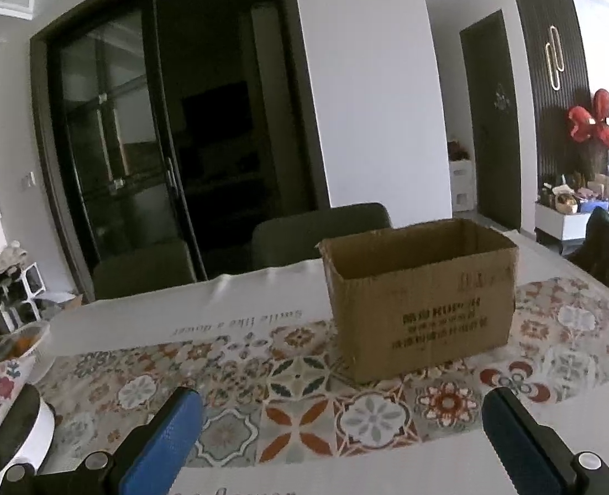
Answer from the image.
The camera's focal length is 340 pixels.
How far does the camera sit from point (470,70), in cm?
about 299.4 cm

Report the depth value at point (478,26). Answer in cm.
about 251.1 cm

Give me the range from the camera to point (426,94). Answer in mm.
about 1416 mm

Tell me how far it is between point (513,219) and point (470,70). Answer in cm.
about 169.8 cm

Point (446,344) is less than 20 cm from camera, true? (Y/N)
N

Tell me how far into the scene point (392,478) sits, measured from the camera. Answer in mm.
about 262 mm

